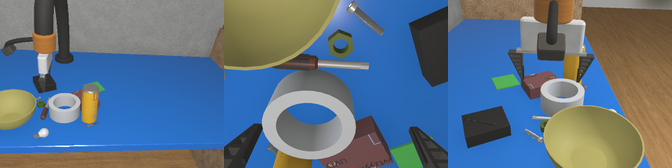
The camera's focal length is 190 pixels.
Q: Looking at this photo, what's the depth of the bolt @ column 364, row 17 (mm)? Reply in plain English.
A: Estimated at 194 mm.
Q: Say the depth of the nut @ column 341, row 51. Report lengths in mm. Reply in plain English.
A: The depth is 214 mm.
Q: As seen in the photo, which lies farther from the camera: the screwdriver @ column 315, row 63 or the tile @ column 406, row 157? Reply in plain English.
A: That would be the tile.
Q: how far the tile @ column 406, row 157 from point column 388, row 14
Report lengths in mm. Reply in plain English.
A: I'd say 234 mm.
